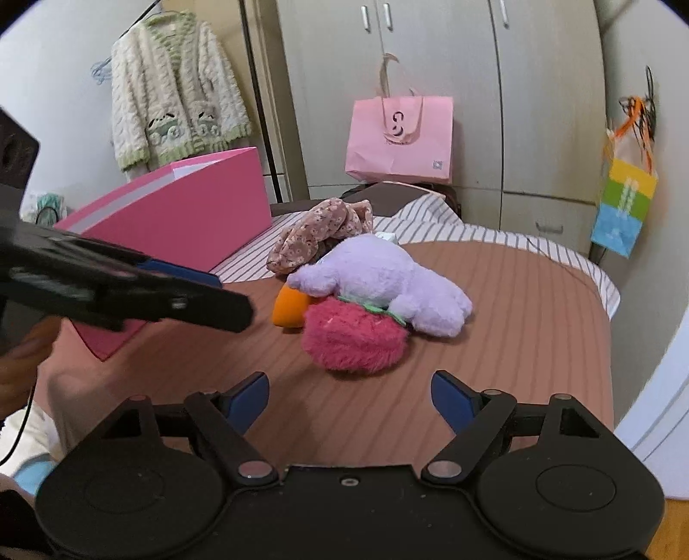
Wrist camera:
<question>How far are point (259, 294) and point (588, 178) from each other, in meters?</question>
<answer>Around 1.021m.</answer>
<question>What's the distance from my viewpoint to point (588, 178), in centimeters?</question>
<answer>About 73.9cm.</answer>
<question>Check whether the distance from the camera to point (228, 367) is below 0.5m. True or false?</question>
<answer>true</answer>
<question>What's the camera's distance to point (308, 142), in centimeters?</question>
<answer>Looks like 104.0cm.</answer>
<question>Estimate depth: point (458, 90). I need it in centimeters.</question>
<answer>Its depth is about 75.7cm.</answer>
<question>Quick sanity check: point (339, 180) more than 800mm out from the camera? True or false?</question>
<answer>true</answer>
